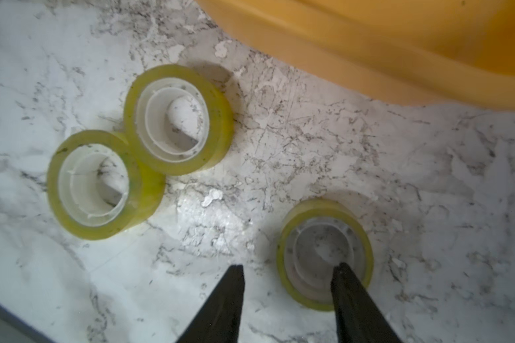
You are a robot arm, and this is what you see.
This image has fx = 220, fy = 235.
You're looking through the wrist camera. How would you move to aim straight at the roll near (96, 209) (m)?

0.097 left, 0.016 up

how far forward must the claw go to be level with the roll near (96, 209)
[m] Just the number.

0.024

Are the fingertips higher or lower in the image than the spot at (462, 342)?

higher

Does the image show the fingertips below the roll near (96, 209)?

yes

